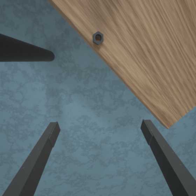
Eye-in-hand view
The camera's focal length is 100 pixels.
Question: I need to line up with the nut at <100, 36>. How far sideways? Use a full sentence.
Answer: The lateral offset of the nut at <100, 36> from the gripper fingertips is 0.3cm right.

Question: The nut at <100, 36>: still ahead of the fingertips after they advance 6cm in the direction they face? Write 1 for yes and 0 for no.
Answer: 1

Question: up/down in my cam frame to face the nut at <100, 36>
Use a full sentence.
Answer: To aim directly at the nut at <100, 36>, the end effector must shift, in its own camera frame, up.

